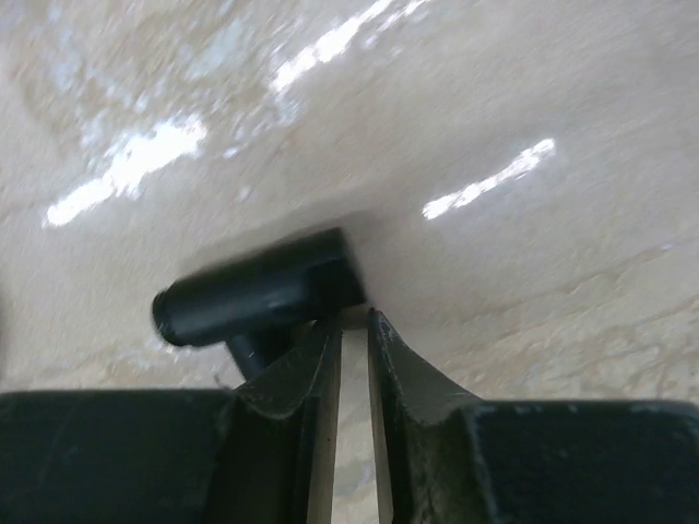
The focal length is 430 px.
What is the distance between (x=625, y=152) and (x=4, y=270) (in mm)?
207

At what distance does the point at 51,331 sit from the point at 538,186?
17.7 centimetres

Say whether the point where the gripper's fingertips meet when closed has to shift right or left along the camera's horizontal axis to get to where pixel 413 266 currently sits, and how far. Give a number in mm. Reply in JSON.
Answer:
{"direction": "right", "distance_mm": 20}

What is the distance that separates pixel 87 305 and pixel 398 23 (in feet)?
0.453

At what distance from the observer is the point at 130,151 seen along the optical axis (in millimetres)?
131

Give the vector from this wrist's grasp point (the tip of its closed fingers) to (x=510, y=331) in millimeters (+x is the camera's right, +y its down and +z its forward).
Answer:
(56, 4, 3)

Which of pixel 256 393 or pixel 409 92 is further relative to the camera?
pixel 409 92

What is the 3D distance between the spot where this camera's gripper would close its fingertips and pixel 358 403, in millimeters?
37

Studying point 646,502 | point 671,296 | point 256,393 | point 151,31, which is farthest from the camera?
point 671,296

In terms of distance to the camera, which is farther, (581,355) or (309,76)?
(581,355)

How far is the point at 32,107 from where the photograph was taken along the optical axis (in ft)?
0.417

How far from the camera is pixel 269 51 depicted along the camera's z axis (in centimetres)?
12.1

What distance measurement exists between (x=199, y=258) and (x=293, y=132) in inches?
2.07

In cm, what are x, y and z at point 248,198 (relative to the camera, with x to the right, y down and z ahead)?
(-3.5, -2.2, 13.6)

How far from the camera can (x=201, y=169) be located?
133 mm

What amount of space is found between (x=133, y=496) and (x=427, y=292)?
123mm

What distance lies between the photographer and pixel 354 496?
0.599 feet

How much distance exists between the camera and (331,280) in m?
0.128

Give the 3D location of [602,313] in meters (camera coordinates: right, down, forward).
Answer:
(0.086, 0.016, 0.150)

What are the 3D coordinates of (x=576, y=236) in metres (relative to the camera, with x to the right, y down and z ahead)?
(0.071, -0.011, 0.139)

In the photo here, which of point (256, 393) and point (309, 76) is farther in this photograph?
point (309, 76)

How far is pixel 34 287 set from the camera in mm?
149

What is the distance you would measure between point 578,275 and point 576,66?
6.6 centimetres

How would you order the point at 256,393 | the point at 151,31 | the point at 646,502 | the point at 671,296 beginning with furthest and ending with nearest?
the point at 671,296
the point at 151,31
the point at 256,393
the point at 646,502

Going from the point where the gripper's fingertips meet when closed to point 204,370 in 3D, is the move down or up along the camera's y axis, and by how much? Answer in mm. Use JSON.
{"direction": "down", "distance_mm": 20}

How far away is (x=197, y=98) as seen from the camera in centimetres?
12.6

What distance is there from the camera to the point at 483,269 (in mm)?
144
